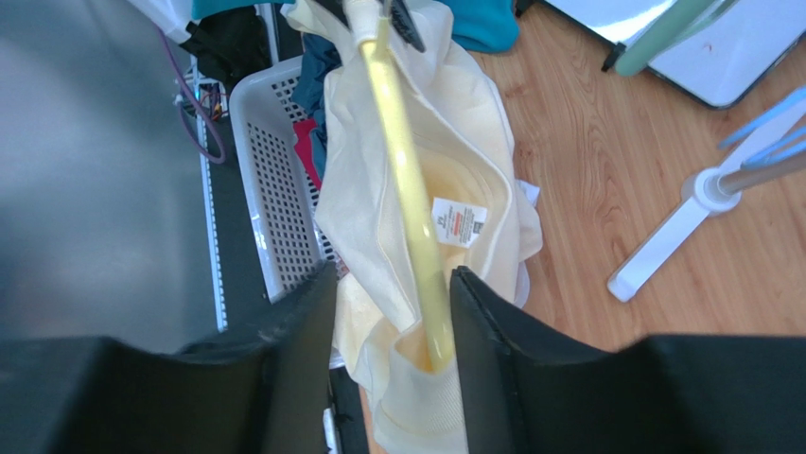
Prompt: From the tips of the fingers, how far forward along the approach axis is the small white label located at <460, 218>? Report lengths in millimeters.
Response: 56

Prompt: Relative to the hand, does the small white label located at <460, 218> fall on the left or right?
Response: right

